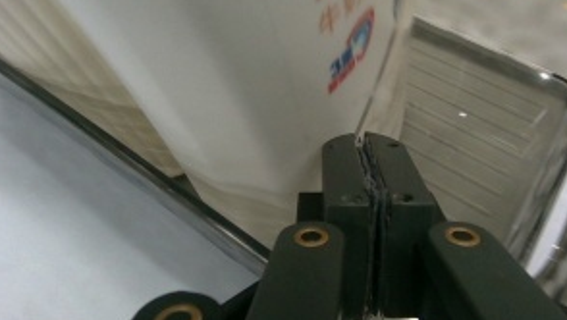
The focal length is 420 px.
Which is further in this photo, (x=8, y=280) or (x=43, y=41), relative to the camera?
(x=8, y=280)

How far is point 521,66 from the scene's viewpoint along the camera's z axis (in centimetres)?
18.7

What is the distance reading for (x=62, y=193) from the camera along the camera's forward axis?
7.58 inches

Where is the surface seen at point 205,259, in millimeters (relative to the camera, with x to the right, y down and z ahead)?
(-30, 39, 170)

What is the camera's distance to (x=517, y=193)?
163mm

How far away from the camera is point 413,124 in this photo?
18.4 centimetres

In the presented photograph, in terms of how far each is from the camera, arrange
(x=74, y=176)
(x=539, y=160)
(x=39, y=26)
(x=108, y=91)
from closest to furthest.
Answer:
(x=39, y=26) < (x=108, y=91) < (x=539, y=160) < (x=74, y=176)

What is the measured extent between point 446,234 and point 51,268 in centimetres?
16.5

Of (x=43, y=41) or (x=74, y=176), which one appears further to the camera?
(x=74, y=176)

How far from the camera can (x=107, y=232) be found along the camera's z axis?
18.1 centimetres

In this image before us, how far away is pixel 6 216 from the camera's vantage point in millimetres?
191

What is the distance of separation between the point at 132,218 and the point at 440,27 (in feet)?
0.559

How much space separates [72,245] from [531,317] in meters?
0.175

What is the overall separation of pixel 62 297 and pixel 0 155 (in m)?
0.080

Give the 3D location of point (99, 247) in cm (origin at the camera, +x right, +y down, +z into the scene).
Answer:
(-7.4, 3.5, 17.9)

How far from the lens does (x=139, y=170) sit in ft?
0.339

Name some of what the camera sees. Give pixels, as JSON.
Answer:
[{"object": "bottle", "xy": [205, 37]}]

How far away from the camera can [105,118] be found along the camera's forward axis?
0.447ft
